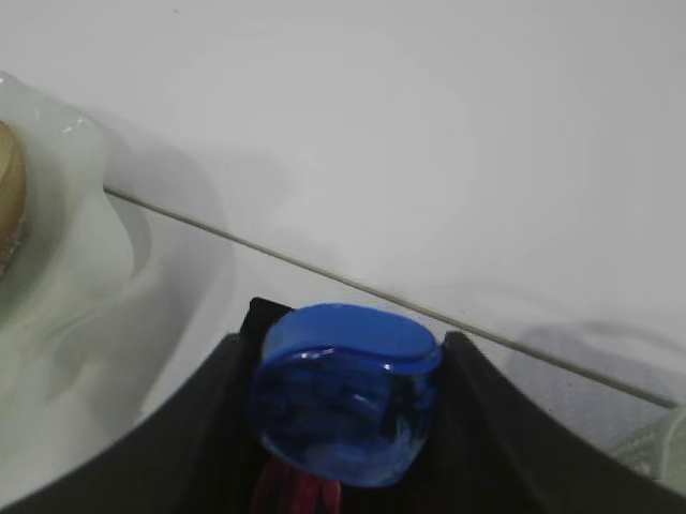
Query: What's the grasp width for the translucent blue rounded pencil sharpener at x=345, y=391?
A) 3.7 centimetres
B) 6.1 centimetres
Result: A
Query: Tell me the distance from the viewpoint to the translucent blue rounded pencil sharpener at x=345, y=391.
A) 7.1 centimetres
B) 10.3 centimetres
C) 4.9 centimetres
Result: B
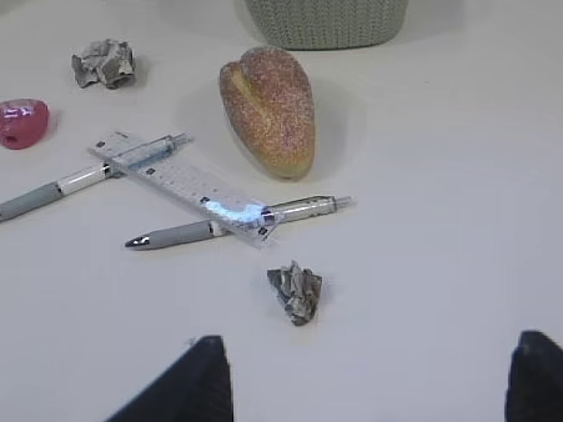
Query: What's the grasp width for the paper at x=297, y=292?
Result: 2.8 centimetres.
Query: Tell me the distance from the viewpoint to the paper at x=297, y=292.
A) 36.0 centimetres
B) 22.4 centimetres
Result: A
